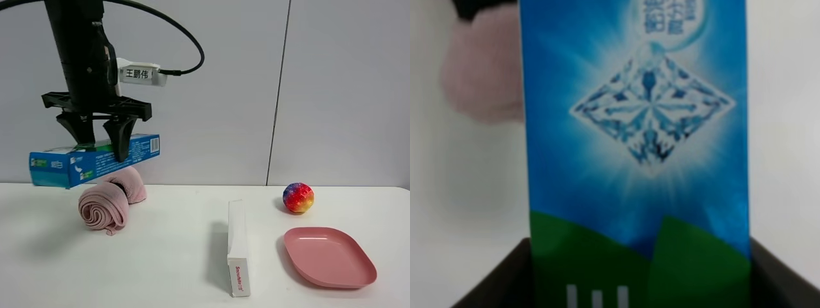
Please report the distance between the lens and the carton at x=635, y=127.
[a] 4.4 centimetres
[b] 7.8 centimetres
b
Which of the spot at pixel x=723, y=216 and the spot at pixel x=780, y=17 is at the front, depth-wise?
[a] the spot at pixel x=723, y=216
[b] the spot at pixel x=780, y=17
a
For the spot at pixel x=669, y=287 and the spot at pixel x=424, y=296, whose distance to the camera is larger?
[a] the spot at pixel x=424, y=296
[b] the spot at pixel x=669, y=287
a
